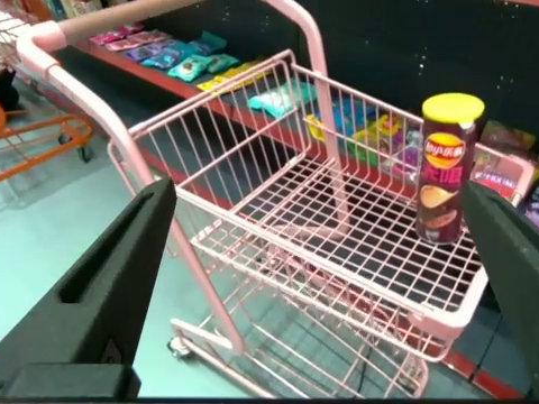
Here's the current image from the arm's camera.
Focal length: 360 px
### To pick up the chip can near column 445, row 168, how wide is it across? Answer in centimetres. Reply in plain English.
Best guess: 6.0 cm.

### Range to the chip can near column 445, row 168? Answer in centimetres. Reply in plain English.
Depth: 45.5 cm.

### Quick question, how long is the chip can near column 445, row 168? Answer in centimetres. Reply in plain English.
That's around 20.6 cm.

